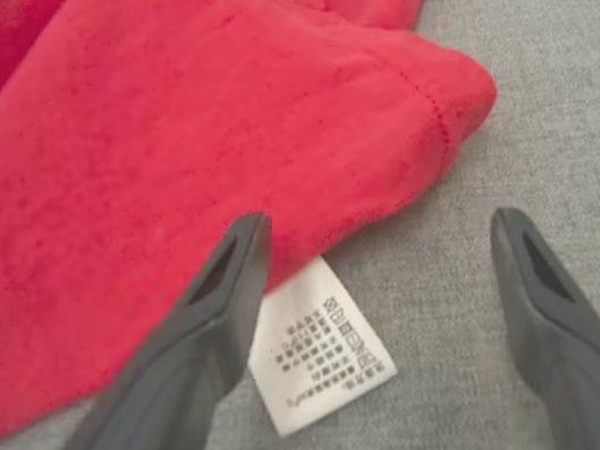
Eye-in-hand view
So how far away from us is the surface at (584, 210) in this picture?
4.8 inches
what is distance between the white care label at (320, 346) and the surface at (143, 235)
2.1 inches
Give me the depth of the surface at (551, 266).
3.5 inches
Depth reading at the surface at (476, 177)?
5.4 inches
